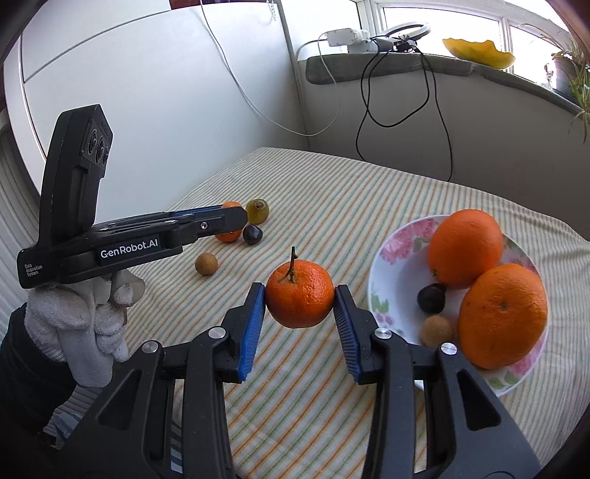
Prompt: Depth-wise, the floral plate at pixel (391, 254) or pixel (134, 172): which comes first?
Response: floral plate at pixel (391, 254)

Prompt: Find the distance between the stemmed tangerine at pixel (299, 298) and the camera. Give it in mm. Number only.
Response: 102

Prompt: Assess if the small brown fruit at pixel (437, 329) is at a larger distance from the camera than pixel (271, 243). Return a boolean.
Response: False

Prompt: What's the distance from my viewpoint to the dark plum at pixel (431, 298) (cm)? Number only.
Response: 15.0

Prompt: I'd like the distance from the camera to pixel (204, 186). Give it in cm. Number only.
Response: 42.4

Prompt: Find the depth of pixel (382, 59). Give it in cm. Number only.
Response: 36.6

